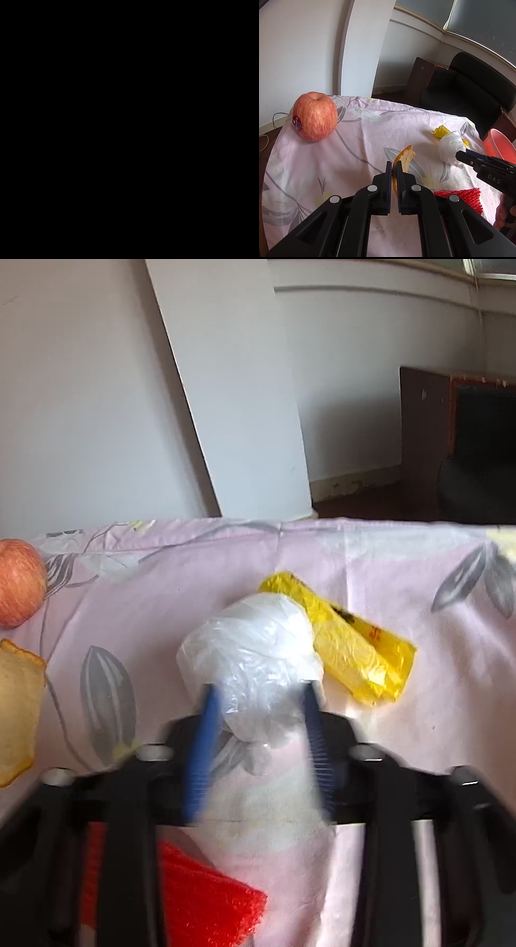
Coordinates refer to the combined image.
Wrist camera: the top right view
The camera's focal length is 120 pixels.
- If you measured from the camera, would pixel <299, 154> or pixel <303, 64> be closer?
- pixel <299, 154>
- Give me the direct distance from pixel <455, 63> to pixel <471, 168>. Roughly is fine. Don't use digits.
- one hundred twenty-three centimetres
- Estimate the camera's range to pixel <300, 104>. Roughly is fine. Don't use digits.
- fourteen centimetres
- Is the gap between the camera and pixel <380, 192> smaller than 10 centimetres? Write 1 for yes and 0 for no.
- 1
